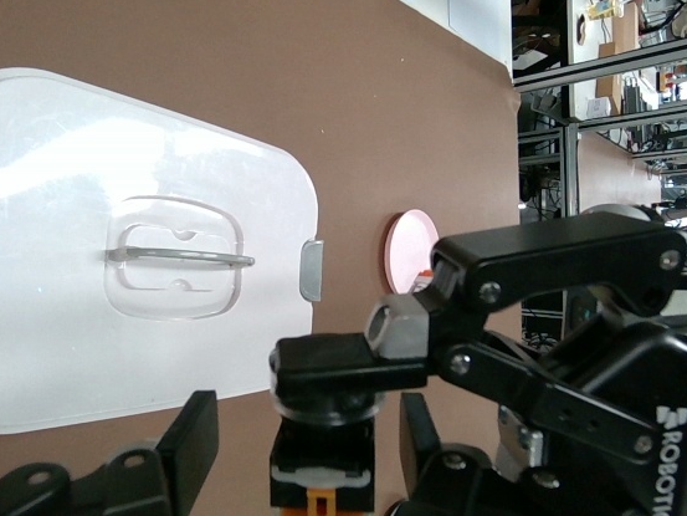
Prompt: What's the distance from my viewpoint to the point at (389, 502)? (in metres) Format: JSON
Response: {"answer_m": 0.826}

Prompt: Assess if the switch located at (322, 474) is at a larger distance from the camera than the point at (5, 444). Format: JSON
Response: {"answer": false}

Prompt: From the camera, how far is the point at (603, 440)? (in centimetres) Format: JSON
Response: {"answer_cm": 12.8}

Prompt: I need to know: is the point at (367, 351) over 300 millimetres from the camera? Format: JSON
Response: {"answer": false}

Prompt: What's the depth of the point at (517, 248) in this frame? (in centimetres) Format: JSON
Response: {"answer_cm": 12.0}

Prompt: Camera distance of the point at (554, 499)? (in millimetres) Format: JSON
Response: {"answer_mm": 100}

